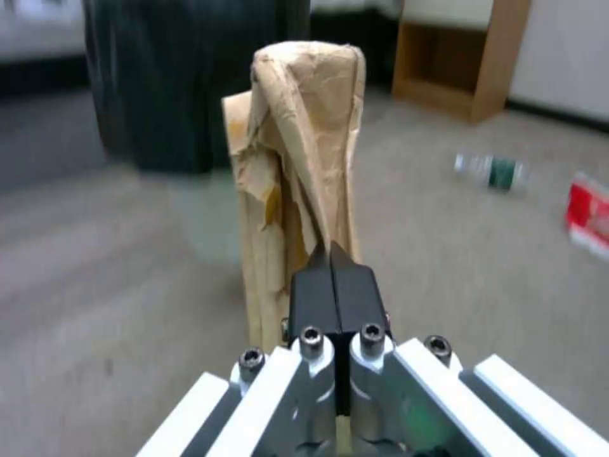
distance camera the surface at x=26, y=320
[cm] It's 50.6cm away.
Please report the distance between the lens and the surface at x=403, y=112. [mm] Roughly 1351mm.
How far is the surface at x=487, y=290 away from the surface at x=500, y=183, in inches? Around 14.8in, point to point.
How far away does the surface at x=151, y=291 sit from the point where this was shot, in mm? I'd estimate 560mm.
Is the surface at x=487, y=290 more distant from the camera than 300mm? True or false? true
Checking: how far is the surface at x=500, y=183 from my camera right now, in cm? 83.5cm or so.
